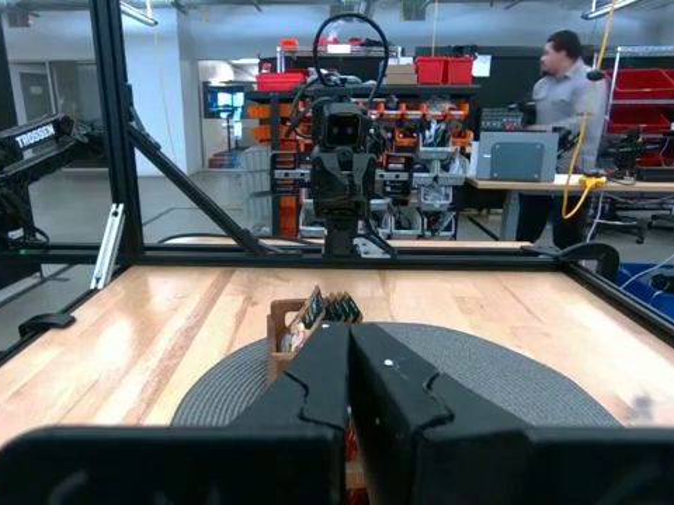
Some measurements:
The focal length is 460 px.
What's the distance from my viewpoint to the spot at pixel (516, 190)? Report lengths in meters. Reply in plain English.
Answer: The camera sees the spot at pixel (516, 190) at a depth of 2.075 m.
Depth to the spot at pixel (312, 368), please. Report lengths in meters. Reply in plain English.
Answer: Relative to the camera, the spot at pixel (312, 368) sits at a depth of 0.079 m.
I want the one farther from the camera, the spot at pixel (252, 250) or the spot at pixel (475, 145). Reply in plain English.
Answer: In this photo, of the spot at pixel (252, 250) and the spot at pixel (475, 145), the more distant one is the spot at pixel (475, 145).
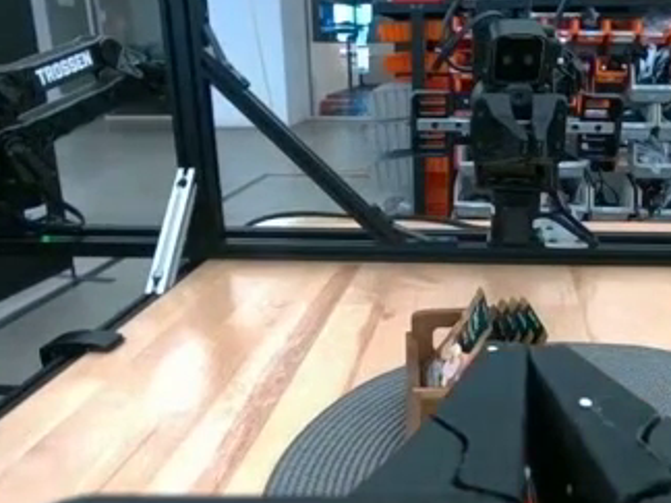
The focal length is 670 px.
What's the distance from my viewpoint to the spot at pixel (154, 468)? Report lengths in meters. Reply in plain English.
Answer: The camera sees the spot at pixel (154, 468) at a depth of 0.429 m.
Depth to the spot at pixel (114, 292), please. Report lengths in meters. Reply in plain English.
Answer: Relative to the camera, the spot at pixel (114, 292) sits at a depth of 3.042 m.
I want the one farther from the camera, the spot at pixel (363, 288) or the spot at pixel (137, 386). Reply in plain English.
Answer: In this photo, of the spot at pixel (363, 288) and the spot at pixel (137, 386), the more distant one is the spot at pixel (363, 288).
